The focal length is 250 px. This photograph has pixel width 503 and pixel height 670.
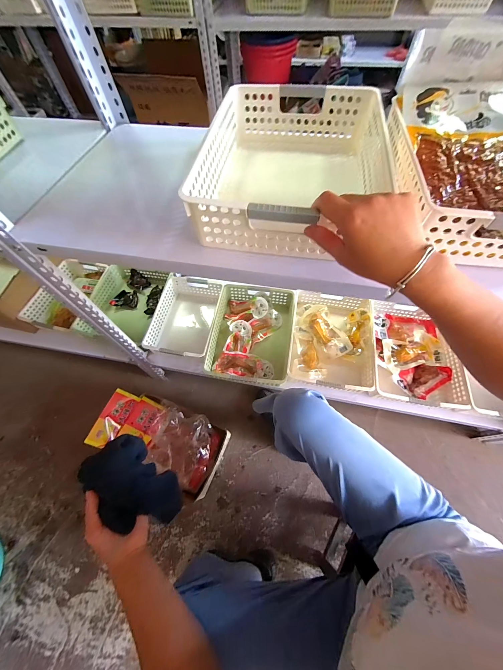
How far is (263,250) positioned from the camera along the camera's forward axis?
34.3 cm

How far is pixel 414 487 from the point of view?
45.7cm

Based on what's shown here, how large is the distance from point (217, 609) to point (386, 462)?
0.364 meters

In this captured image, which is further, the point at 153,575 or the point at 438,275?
the point at 153,575

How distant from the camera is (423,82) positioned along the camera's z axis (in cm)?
37.8

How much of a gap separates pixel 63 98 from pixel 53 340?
76.28 inches

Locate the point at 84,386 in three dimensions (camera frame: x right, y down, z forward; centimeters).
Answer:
(-69.5, 21.6, 102.8)

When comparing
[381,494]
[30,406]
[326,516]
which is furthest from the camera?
[30,406]

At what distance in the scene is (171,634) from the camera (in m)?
0.325

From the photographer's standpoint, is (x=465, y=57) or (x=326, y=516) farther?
(x=326, y=516)

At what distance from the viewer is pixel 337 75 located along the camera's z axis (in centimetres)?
146.6

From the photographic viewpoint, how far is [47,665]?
65.2 cm

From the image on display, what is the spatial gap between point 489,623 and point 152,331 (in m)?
0.867

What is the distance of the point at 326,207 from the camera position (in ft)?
0.845

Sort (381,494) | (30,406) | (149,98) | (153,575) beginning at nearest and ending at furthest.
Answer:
(153,575)
(381,494)
(30,406)
(149,98)

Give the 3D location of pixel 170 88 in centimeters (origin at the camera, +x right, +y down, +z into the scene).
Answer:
(-41.2, -125.1, 124.9)

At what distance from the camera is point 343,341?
0.819 m

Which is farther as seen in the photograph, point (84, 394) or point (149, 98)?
point (149, 98)

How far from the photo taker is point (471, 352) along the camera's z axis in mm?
259

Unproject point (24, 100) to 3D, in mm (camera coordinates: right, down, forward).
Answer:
(-1524, -1575, 1658)

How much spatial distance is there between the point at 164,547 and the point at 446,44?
4.144 ft

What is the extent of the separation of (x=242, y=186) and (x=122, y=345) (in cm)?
53.7

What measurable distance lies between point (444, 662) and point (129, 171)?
728 millimetres
